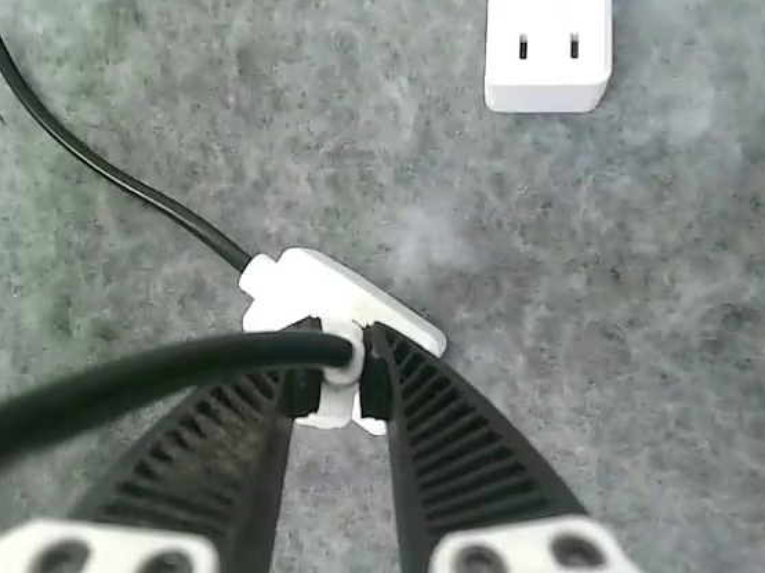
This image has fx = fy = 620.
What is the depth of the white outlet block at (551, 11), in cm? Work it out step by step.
Physical span ≈ 2.9 cm
Opposite edges: (488, 11), (612, 11)
Span in pixels = 612 - 488 = 124 px
Distance from the camera = focal length · physical span / span in pixels = 620 · 2.9 / 124 = 14.5 cm
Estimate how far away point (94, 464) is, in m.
0.189
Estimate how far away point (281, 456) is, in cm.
10.5
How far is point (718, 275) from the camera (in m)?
0.159
